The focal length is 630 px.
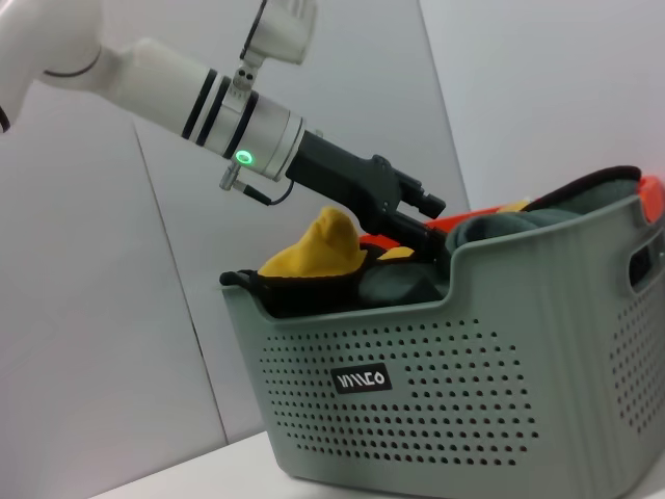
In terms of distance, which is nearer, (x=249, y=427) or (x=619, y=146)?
(x=619, y=146)

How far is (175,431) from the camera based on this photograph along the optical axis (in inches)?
28.81

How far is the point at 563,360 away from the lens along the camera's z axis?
40.8 cm

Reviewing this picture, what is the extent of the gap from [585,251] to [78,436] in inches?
22.05

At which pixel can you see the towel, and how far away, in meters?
(323, 254), 0.550 meters

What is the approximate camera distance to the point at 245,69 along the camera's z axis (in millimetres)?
460

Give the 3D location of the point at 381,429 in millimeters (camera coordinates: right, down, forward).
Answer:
(33, 141, 497)

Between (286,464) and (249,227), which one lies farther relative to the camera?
(249,227)

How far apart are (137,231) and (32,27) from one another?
1.184ft

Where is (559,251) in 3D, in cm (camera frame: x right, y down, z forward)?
(13.7, 0.0, 39.3)

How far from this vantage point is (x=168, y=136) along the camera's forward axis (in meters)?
0.738

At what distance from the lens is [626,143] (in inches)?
22.87

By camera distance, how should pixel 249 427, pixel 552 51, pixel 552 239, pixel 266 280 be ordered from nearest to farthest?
pixel 552 239, pixel 266 280, pixel 552 51, pixel 249 427

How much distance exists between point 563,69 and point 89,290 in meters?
0.551

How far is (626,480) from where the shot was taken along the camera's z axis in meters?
0.430

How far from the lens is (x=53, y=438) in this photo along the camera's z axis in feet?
2.219

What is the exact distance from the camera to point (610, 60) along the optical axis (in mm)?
575

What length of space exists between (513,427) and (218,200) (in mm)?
461
